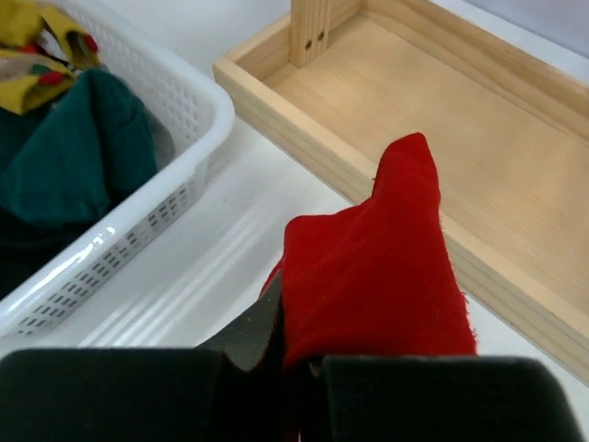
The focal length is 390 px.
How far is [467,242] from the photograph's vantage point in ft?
0.941

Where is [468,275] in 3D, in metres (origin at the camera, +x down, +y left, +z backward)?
(0.043, -0.139, -0.302)

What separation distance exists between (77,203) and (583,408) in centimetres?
39.7

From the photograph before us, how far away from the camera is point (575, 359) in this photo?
276mm

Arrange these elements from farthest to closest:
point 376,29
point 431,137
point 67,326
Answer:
point 376,29 → point 431,137 → point 67,326

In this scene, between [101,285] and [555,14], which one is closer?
[101,285]

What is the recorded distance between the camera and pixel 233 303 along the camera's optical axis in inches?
12.40

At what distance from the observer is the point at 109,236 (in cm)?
22.7

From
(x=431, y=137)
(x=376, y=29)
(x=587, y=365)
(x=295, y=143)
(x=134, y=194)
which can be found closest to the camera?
(x=134, y=194)

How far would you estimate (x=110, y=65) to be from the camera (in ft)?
1.153

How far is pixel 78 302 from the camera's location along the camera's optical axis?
301 millimetres

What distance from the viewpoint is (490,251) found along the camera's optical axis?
0.283m

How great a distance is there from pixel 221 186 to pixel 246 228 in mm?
52

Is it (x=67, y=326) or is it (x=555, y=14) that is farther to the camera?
(x=555, y=14)

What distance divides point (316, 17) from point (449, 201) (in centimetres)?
23.2

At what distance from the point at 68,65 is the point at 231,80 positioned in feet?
0.492

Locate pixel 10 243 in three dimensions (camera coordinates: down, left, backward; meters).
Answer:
(0.017, 0.217, -0.293)

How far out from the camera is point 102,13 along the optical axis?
1.056 feet

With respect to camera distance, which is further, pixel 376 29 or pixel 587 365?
pixel 376 29

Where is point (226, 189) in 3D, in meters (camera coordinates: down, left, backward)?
(-0.030, 0.064, -0.366)

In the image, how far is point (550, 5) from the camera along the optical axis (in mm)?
479

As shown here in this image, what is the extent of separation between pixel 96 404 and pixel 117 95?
0.872 ft

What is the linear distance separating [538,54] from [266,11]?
0.342 metres
